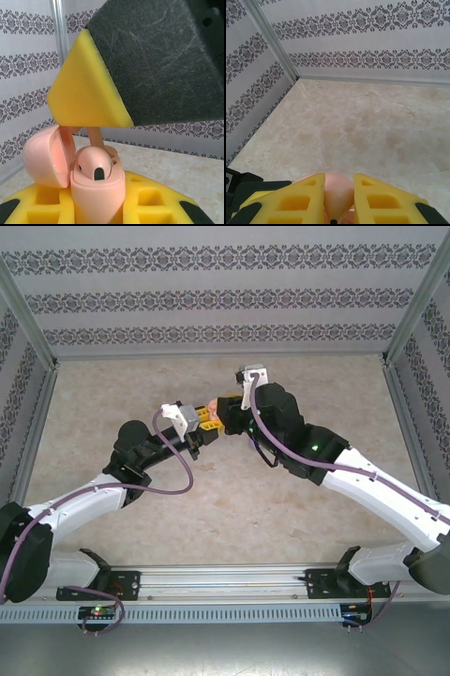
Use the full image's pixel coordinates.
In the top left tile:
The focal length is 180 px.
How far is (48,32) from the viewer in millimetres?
713

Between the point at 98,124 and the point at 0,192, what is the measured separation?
1.916 feet

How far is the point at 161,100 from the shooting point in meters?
0.06

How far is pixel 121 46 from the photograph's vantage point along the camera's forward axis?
57mm

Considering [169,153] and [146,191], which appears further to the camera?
[169,153]

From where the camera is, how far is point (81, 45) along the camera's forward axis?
0.189 feet

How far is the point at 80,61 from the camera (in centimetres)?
6.0

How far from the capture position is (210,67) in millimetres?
56

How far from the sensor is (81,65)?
60 millimetres

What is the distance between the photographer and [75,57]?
6.1 centimetres

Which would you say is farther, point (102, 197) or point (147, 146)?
point (147, 146)

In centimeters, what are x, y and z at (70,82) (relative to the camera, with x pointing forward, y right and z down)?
(6.7, -1.5, -1.1)

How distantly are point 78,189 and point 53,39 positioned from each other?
791mm

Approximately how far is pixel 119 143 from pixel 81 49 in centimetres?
69.4

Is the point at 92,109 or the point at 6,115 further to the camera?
the point at 6,115

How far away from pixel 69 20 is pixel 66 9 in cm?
4.4

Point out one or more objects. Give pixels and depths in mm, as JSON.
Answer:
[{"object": "pink charging case", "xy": [100, 199], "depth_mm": 59}]

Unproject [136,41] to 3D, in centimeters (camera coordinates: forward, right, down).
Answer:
(5.7, 0.7, -2.2)
